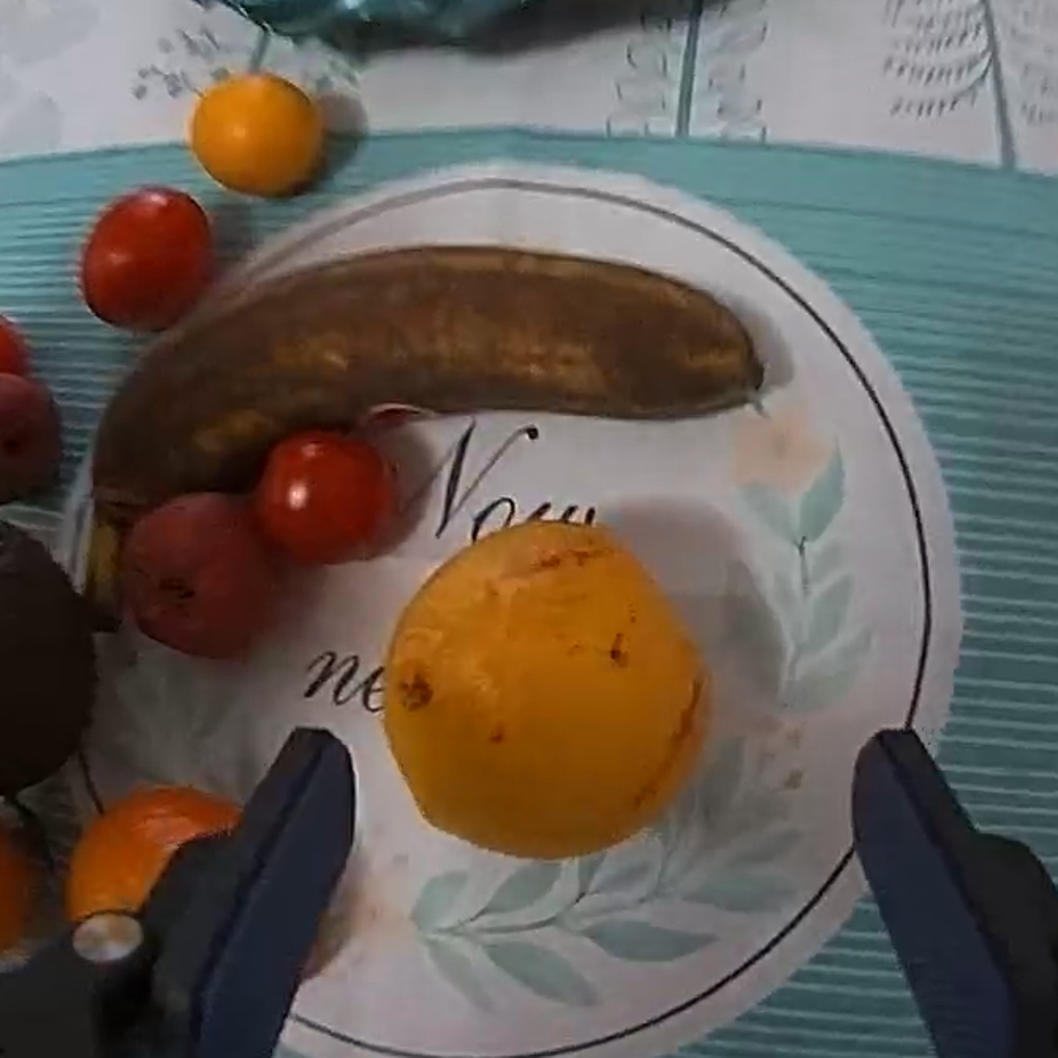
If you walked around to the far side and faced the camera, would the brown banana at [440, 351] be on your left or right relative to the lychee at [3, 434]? left
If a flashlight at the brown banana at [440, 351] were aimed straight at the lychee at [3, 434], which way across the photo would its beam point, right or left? left
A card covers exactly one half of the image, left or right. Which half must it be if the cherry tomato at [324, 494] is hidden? left
